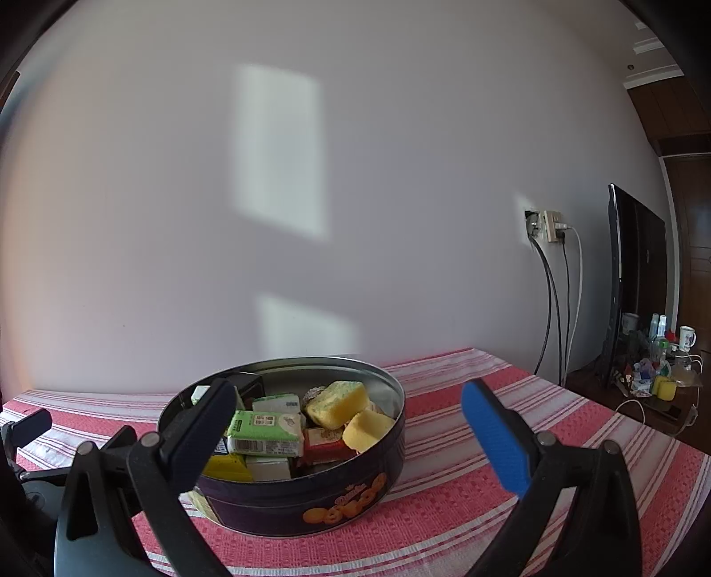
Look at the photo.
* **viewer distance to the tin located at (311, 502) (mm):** 148
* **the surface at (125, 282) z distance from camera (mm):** 376
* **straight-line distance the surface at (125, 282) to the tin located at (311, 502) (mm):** 485
